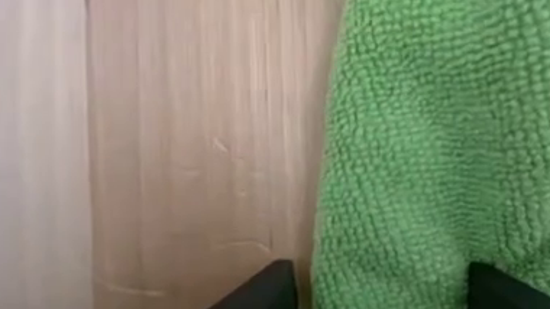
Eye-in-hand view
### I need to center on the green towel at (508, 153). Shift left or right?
right

